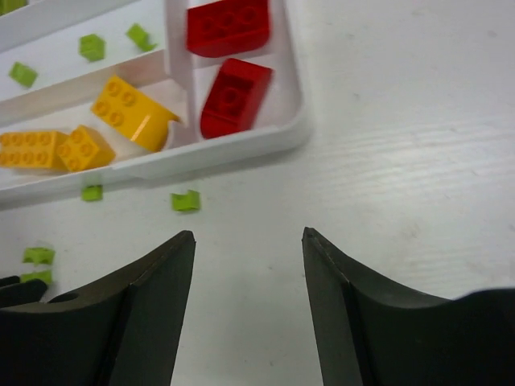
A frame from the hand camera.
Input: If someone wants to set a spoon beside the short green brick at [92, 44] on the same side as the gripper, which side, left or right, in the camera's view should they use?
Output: right
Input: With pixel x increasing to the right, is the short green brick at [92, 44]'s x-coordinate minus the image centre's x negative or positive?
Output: negative
